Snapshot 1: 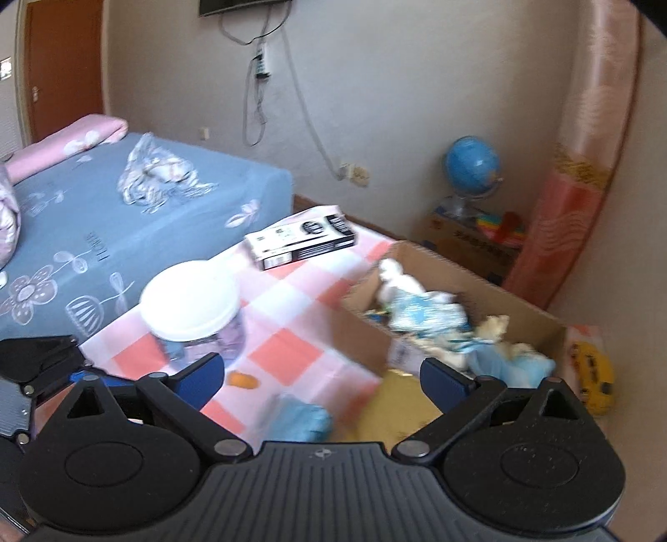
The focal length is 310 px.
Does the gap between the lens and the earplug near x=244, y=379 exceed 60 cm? No
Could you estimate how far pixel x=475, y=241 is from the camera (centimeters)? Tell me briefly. Looking through the camera, pixel x=475, y=241 is about 91.7 cm away.
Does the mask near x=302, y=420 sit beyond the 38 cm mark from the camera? No
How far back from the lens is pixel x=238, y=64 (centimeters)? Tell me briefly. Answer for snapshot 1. Along the camera's viewing axis, pixel x=238, y=64 is 131.2 cm out.
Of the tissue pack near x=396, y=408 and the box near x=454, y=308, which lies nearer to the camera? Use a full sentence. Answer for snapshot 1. Comparing the tissue pack near x=396, y=408 with the box near x=454, y=308, the nearer to the camera is the tissue pack.
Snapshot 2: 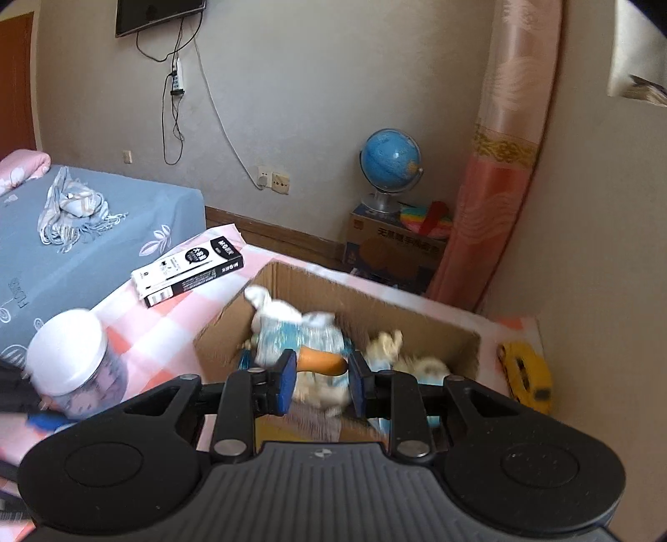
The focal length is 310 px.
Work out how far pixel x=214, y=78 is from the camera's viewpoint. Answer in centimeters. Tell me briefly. From the lens, pixel x=214, y=78 is about 109.3 cm away.
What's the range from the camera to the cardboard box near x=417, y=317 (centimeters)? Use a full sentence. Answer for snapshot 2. The distance between the lens and the cardboard box near x=417, y=317 is 28.4 cm.
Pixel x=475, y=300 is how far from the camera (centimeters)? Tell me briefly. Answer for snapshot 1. The z-distance from the camera to pixel x=475, y=300 is 32.0 cm.
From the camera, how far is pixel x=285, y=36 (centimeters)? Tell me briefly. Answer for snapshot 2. The z-distance from the camera to pixel x=285, y=36 is 90.0 cm.
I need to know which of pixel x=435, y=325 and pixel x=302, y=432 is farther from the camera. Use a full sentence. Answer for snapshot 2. Comparing pixel x=302, y=432 and pixel x=435, y=325, the more distant object is pixel x=435, y=325.
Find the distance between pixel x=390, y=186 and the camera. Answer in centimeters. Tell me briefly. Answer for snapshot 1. The distance from the camera to pixel x=390, y=186 is 126.4 cm.
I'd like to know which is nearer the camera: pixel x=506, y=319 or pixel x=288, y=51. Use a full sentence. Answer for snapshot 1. Between pixel x=506, y=319 and pixel x=288, y=51, the one more in the foreground is pixel x=506, y=319.
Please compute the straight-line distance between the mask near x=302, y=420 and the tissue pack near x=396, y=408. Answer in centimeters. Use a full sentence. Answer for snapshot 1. The estimated distance from the tissue pack near x=396, y=408 to the mask near x=302, y=420 is 7.2 cm.
